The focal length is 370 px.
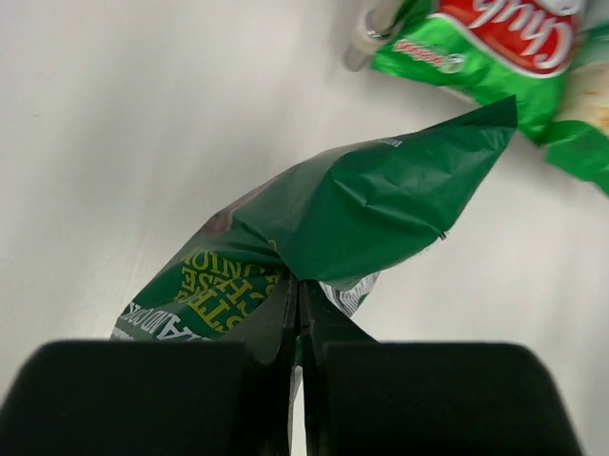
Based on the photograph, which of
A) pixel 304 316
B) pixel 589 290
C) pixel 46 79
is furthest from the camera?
pixel 589 290

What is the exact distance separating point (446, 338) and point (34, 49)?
0.498 meters

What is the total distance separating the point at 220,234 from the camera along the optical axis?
162 mm

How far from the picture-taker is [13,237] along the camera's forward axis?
0.313 metres

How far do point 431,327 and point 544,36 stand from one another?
296 mm

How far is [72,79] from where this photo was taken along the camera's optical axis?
0.333 meters

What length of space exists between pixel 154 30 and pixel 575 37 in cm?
38.1

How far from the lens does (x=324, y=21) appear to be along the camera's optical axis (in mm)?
402

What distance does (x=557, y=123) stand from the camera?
0.326 meters

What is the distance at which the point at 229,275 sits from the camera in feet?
0.484

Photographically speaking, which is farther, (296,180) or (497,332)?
(497,332)

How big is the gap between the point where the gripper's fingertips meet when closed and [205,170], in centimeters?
24.3

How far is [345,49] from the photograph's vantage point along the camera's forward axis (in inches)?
15.98

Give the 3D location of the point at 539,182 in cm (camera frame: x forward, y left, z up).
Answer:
(46.5, -29.5, 6.2)

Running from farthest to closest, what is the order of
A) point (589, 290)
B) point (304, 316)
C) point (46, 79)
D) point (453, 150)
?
point (589, 290) → point (46, 79) → point (453, 150) → point (304, 316)

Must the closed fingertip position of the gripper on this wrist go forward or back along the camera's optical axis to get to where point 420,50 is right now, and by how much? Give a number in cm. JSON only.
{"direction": "forward", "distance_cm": 15.7}

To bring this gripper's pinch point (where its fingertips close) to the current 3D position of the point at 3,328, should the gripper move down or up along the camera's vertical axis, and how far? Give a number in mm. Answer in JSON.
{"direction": "down", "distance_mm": 62}

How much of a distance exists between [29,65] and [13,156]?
0.272ft

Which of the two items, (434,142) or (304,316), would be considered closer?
(304,316)

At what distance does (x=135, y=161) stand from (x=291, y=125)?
15.6 centimetres

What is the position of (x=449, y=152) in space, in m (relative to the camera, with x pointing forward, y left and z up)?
(0.133, -0.052, 0.029)

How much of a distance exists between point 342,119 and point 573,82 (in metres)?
0.214

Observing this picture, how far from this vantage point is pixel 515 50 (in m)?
0.306

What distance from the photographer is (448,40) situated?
11.87 inches

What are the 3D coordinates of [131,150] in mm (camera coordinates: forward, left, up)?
(342, 162, 75)

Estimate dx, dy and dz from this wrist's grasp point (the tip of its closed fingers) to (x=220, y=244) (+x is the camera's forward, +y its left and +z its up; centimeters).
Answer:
(0.7, 3.4, 1.4)
